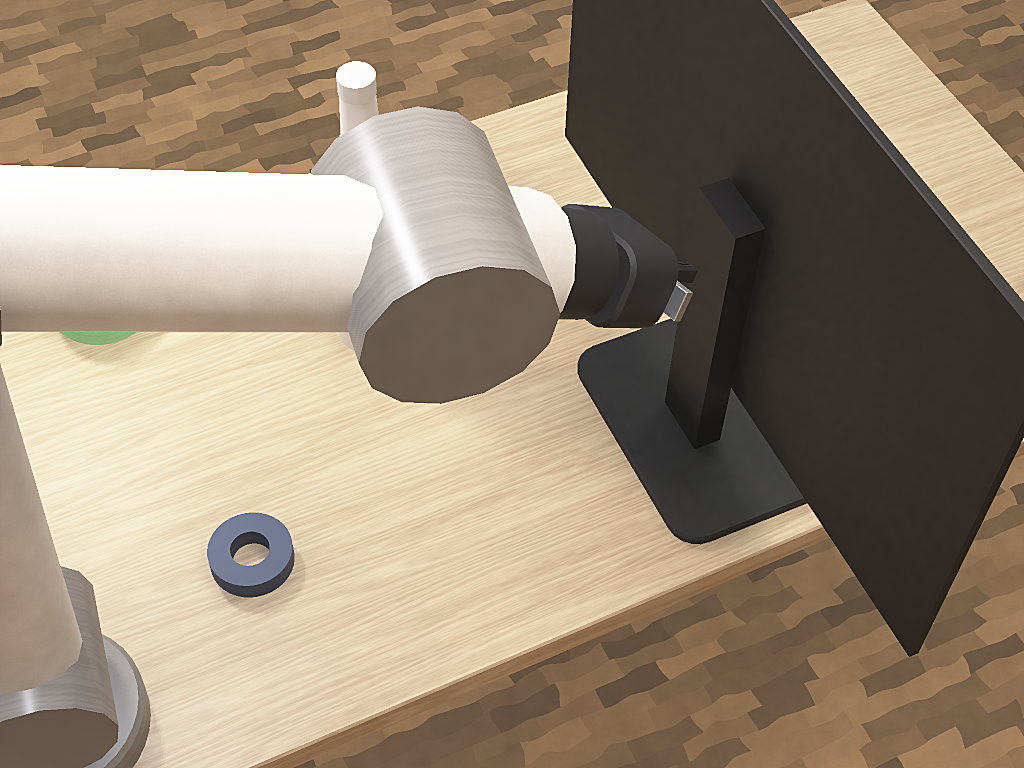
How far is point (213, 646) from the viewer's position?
1.242 m

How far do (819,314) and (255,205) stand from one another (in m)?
0.474

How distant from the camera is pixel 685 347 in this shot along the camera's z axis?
1.291m

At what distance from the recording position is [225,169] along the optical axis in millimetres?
2529

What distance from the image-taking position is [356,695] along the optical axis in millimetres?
1219

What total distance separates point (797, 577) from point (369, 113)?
1116 mm

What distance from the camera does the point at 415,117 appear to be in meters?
0.834

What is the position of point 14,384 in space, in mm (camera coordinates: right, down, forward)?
(-440, 0, 1391)

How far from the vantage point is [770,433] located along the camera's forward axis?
4.117 ft

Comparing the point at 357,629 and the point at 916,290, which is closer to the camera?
the point at 916,290

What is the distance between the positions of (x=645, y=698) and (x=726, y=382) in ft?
2.666

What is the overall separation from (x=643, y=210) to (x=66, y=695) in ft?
2.027

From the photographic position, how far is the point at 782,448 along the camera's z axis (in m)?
1.243

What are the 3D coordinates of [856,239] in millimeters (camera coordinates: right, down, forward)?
(224, -94, 1024)

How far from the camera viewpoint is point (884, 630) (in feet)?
6.743

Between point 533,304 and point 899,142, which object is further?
point 899,142

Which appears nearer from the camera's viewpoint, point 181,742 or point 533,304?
point 533,304
